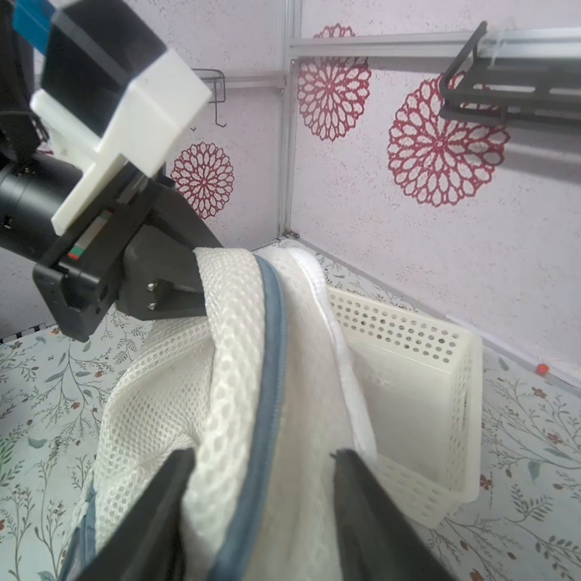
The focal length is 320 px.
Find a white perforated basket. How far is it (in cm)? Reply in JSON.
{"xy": [416, 356], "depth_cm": 53.0}
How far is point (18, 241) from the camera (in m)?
0.173
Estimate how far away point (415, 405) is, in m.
0.469
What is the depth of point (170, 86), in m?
0.110
